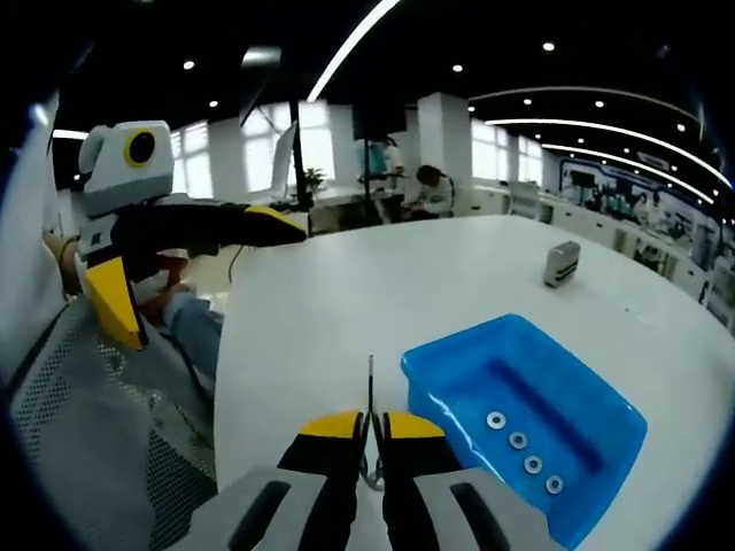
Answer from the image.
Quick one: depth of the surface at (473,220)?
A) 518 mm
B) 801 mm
B

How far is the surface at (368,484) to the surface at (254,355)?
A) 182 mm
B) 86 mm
A

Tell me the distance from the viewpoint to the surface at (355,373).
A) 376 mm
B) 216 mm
B

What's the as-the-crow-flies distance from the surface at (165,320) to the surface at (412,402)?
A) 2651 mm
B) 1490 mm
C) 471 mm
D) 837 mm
D

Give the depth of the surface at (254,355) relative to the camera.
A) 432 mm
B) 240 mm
B

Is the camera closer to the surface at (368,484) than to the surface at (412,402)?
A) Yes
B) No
A

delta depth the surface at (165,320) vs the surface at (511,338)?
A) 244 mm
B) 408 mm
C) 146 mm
B

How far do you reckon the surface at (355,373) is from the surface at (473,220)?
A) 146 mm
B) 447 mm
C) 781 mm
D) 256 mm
C

